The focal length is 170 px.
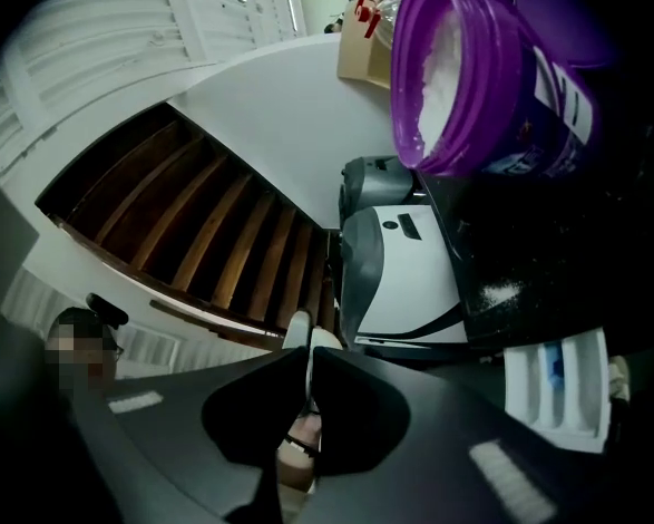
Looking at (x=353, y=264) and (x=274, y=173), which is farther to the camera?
(x=274, y=173)

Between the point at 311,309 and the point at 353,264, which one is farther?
the point at 311,309

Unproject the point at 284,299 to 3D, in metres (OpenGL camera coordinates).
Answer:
(-0.364, -0.323, -1.404)

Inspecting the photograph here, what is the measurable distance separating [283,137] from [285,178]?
0.38 m

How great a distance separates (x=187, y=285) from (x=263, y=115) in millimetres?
1308

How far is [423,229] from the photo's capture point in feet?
1.71

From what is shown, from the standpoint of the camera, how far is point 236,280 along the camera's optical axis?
3.367 feet

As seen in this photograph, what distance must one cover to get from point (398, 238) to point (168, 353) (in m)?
2.00

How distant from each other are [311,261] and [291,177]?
0.87 metres

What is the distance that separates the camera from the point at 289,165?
134.3cm

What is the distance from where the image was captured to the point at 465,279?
254 mm

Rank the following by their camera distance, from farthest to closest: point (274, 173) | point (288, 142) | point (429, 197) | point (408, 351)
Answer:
1. point (274, 173)
2. point (288, 142)
3. point (408, 351)
4. point (429, 197)

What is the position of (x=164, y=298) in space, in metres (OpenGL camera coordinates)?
(-1.092, -0.247, -0.836)

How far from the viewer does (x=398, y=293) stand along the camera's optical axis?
1.494 ft

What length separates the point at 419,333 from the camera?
0.52 metres

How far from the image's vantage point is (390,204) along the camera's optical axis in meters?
0.95

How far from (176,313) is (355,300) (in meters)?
1.36

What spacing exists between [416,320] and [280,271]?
1129mm

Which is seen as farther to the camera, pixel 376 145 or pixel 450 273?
pixel 376 145

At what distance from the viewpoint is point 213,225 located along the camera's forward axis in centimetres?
99.7

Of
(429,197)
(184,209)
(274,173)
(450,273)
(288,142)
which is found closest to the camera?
(429,197)

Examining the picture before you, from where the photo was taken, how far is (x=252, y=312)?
1.12m

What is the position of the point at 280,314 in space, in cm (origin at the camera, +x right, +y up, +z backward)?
(-38.6, -44.2, -133.0)
